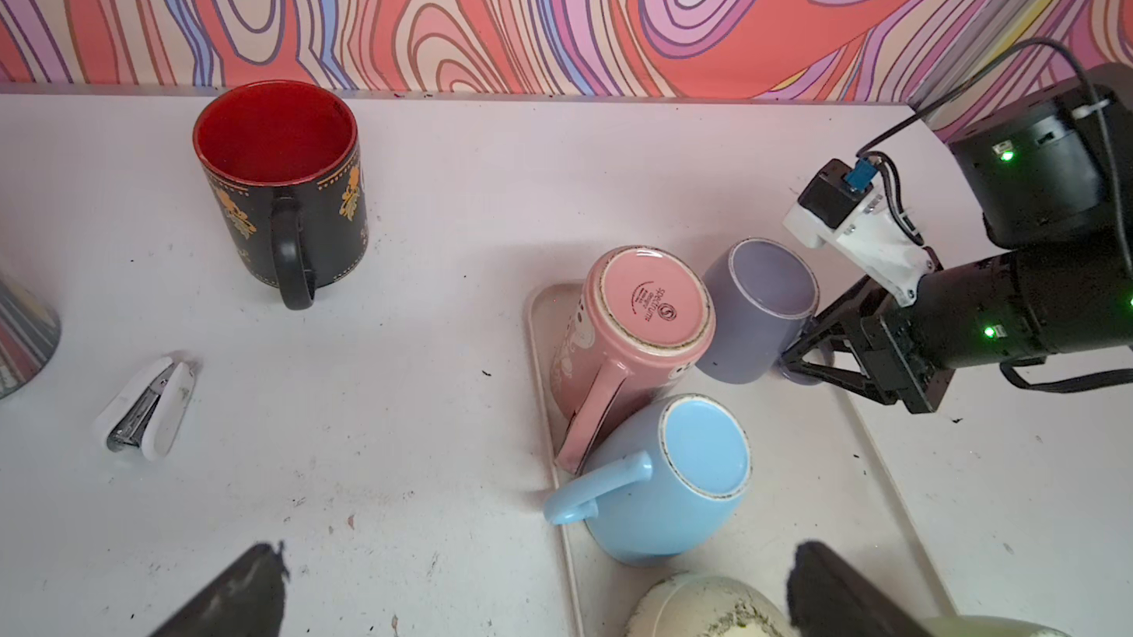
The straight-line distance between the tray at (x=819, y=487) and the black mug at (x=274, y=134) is 49.7 cm.
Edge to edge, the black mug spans 9.7 cm.
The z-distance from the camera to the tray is 40.4 cm.
